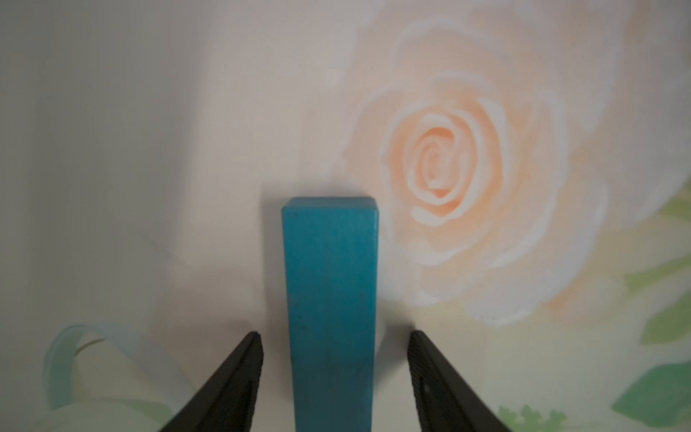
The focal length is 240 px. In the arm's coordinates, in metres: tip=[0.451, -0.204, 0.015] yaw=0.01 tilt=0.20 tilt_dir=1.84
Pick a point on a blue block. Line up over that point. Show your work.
Blue block: at (329, 227)
Spot straight below the gripper: (338, 346)
Gap right in the picture ≈ -0.003 m
Gap up in the picture ≈ 0.049 m
Picture right, in the arm's axes = (cos(yaw), sin(yaw)) = (cos(0.01), sin(0.01)) = (1.000, 0.010)
Picture up, in the arm's axes = (-sin(yaw), cos(yaw)) = (-0.010, 1.000)
Move = gap right × picture right + gap up × picture up = -0.003 × (1.000, 0.010) + 0.049 × (-0.010, 1.000) = (-0.003, 0.049) m
New position = tip + move = (0.451, -0.204) + (-0.003, 0.049) = (0.448, -0.155) m
Length of the move = √((-0.003)² + 0.049²) = 0.049 m
Lined up before moving (within 0.02 m)? 0.049 ≥ 0.02, so no
